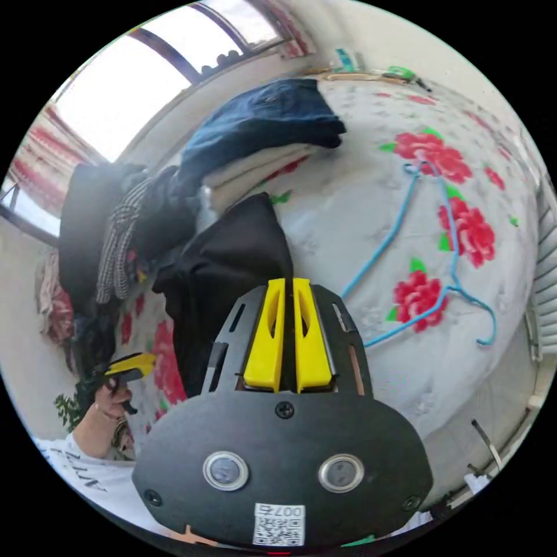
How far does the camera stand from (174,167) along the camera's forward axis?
31.6cm

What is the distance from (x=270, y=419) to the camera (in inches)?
1.66

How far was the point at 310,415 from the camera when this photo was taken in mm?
43
